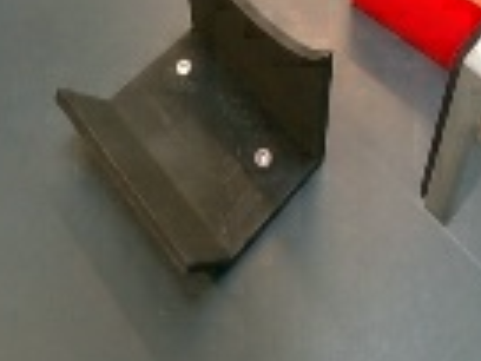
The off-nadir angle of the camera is 32 deg.
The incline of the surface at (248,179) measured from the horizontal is 2 deg.
